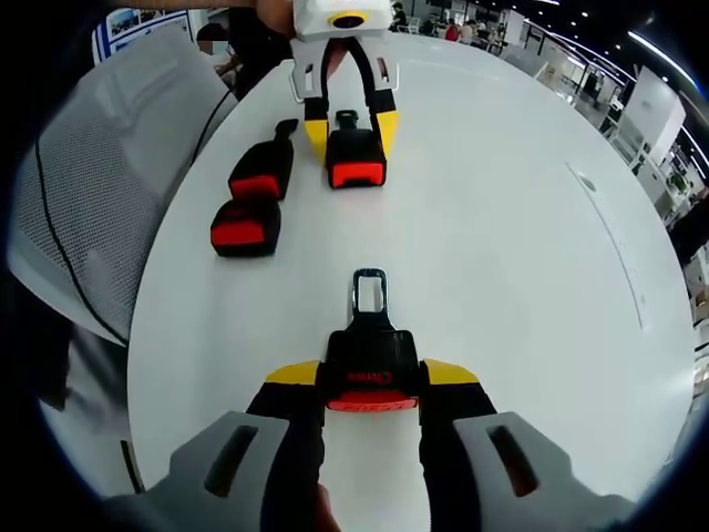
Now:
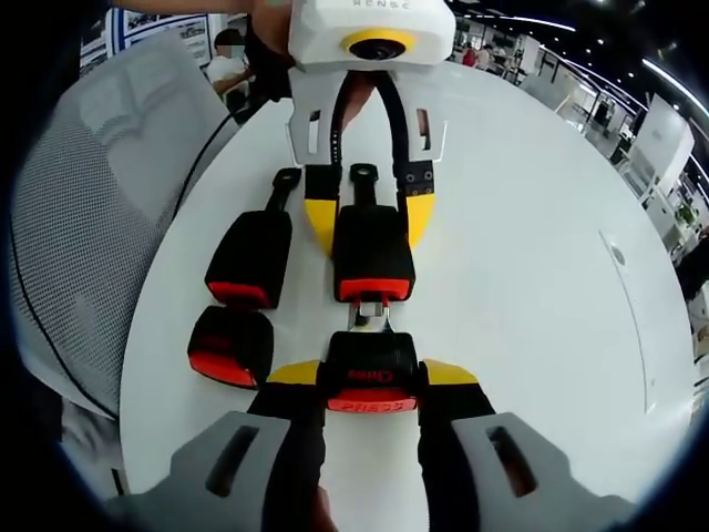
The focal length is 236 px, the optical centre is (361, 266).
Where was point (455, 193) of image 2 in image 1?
[425, 128]
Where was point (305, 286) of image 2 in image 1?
[305, 186]
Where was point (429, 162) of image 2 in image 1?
[389, 90]
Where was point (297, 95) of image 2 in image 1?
[297, 56]
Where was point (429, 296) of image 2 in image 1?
[403, 187]
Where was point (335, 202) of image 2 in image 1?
[326, 121]
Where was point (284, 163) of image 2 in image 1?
[283, 115]
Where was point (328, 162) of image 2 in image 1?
[320, 95]
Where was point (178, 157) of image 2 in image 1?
[190, 123]
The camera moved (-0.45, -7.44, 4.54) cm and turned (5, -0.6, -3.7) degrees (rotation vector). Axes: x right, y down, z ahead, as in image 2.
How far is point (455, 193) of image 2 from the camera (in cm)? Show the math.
Same point in image 1: (425, 128)
Lens distortion: too large to triangulate
Estimated depth ≈ 23.7 cm
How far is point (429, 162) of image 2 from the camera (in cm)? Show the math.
Same point in image 1: (389, 90)
Lens distortion: too large to triangulate
Estimated depth ≈ 13.9 cm
